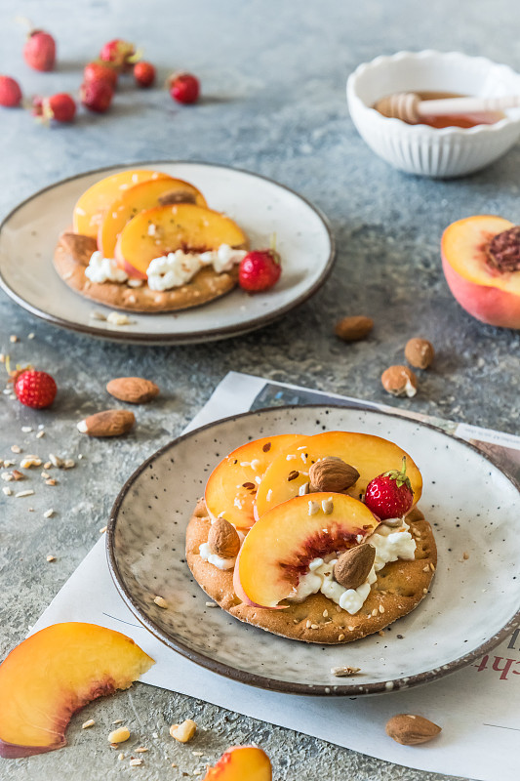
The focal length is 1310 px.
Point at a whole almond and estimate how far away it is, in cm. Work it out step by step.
Pixel: (411, 729)
Edge pixels: (386, 726), (439, 731)
Apparent span = √((439 - 386)² + (731 - 726)²) = 53 px
True span ≈ 2.1 cm
Depth = focal length · true span / apparent span = 1310 · 2.1 / 53 = 51.9 cm
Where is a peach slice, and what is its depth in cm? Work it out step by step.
Pixel: (340, 447)
Edge pixels: (263, 476), (406, 453)
Apparent span = √((406 - 263)² + (476 - 453)²) = 145 px
True span ≈ 6.3 cm
Depth = focal length · true span / apparent span = 1310 · 6.3 / 145 = 56.9 cm
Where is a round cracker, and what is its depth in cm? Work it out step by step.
Pixel: (317, 606)
Edge pixels: (198, 583), (426, 593)
Apparent span = √((426 - 198)² + (593 - 583)²) = 228 px
True span ≈ 9.5 cm
Depth = focal length · true span / apparent span = 1310 · 9.5 / 228 = 54.6 cm
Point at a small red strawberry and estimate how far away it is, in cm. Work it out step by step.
Pixel: (390, 494)
Edge pixels: (377, 515), (405, 457)
Apparent span = √((405 - 377)² + (515 - 457)²) = 64 px
True span ≈ 2.7 cm
Depth = focal length · true span / apparent span = 1310 · 2.7 / 64 = 55.3 cm
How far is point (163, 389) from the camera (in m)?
0.71
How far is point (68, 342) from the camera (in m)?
0.76
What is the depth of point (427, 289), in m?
0.80
